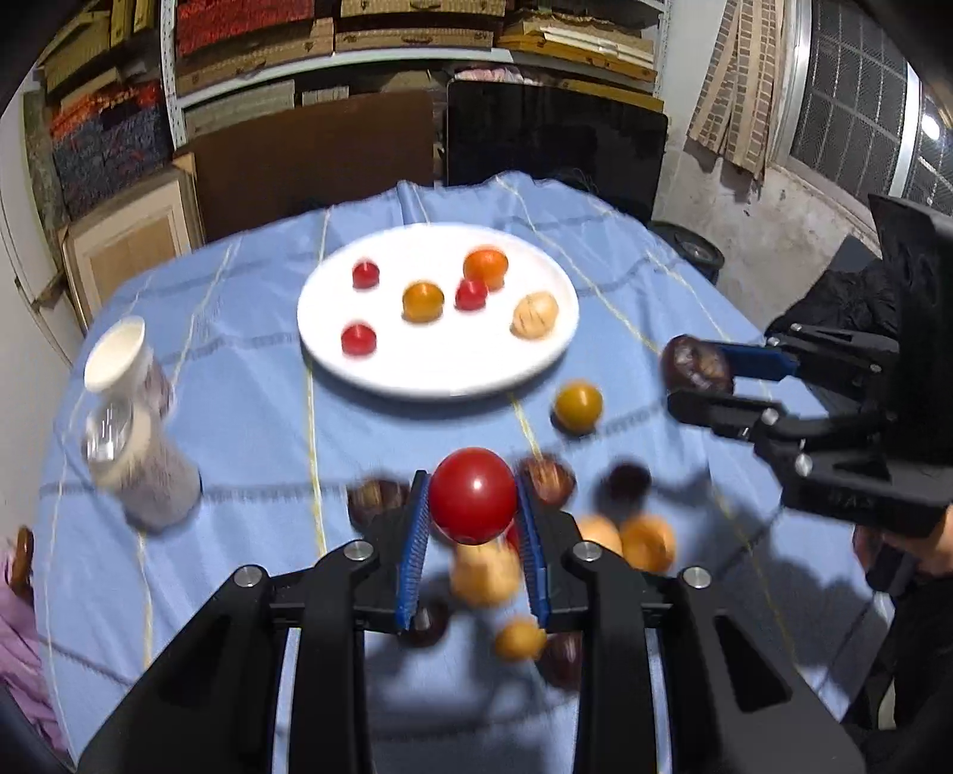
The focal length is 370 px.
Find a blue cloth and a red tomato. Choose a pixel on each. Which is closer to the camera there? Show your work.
Blue cloth: pixel (276, 436), depth ~ 25.0 cm
Red tomato: pixel (471, 498), depth ~ 10.2 cm
Compare the depths: 10.2 < 25.0
Answer: red tomato
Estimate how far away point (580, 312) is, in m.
0.368
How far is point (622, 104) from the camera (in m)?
1.010
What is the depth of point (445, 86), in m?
0.961
